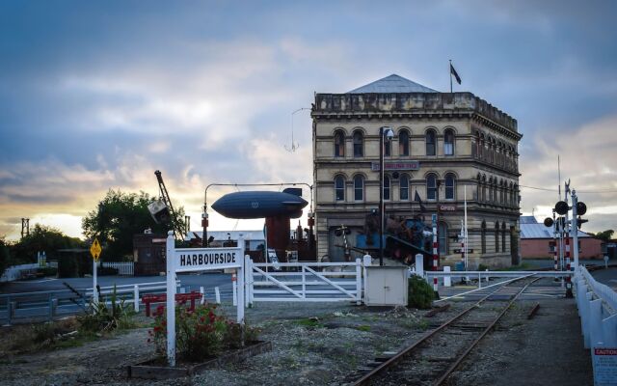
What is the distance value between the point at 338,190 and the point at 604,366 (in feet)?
141

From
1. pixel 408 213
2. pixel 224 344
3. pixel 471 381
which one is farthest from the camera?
pixel 408 213

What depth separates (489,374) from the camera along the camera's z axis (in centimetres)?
1126

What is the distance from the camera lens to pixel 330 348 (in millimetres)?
13797

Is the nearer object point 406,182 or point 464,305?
point 464,305

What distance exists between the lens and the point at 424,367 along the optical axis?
12.1m

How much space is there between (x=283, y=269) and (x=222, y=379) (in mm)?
42914

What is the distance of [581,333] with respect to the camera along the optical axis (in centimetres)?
1585

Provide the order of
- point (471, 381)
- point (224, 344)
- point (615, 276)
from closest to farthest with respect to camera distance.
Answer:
1. point (471, 381)
2. point (224, 344)
3. point (615, 276)

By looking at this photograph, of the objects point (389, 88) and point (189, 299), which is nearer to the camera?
point (189, 299)

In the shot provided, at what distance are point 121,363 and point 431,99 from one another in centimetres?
4300

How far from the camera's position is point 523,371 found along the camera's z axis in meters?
11.6

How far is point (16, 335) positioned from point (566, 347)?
1310 cm

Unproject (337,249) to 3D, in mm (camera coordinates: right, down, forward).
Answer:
(2244, 4305, 51750)

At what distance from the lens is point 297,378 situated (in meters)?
10.9

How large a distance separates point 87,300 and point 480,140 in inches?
1503

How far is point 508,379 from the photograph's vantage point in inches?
428

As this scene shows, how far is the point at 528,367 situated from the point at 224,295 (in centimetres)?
1947

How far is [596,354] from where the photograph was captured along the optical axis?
29.5ft

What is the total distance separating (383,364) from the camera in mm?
11758

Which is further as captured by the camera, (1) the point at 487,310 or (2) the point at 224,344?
(1) the point at 487,310

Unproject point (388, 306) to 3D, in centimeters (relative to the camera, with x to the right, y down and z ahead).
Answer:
(252, 359, 2150)

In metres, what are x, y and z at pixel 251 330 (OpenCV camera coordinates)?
(-1.16, 2.78, 13.70)
